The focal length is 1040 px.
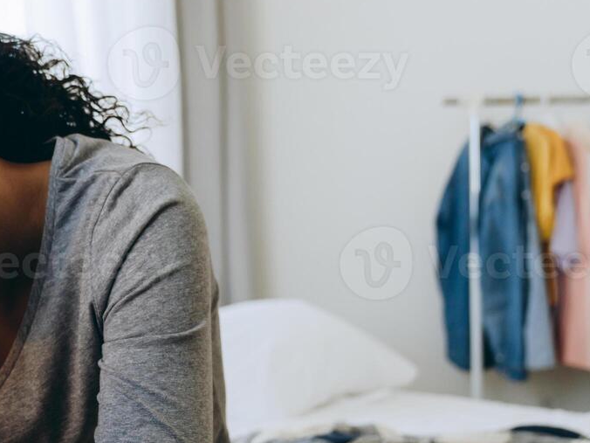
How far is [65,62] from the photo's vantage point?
111 cm

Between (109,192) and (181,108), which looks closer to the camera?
(109,192)

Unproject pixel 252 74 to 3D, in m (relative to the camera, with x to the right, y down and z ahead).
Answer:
(-0.14, -0.47, 3.40)

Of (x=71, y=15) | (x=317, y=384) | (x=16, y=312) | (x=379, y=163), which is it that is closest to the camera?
(x=16, y=312)

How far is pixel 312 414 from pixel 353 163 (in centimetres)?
134

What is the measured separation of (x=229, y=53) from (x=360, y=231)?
0.71 metres

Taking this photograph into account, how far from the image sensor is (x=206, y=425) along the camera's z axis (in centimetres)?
78

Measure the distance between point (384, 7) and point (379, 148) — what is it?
46 cm

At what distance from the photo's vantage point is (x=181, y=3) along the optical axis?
316 centimetres

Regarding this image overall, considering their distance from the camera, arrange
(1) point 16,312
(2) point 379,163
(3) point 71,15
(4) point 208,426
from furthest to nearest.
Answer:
(2) point 379,163 > (3) point 71,15 > (1) point 16,312 > (4) point 208,426

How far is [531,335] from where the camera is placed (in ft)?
9.85

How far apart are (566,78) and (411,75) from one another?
19.1 inches

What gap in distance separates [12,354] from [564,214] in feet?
7.80

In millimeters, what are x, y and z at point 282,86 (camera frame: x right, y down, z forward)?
(-43, -431, 3410)

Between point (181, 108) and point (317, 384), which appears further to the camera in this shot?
point (181, 108)

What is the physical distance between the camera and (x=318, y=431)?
5.83 feet

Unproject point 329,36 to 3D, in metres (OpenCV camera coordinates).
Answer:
(0.11, -0.60, 3.46)

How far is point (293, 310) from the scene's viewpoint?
2.49 metres

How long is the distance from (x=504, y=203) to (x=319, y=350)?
905mm

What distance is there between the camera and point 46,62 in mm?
1086

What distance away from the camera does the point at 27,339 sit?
34.2 inches

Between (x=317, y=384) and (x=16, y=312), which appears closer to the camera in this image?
(x=16, y=312)

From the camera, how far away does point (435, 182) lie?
353 cm
